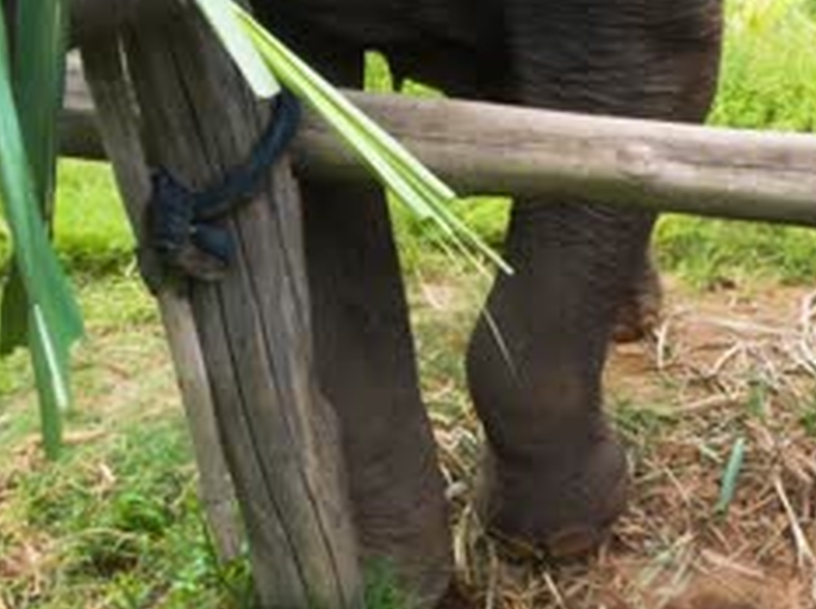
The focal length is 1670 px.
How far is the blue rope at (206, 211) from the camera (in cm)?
200.2
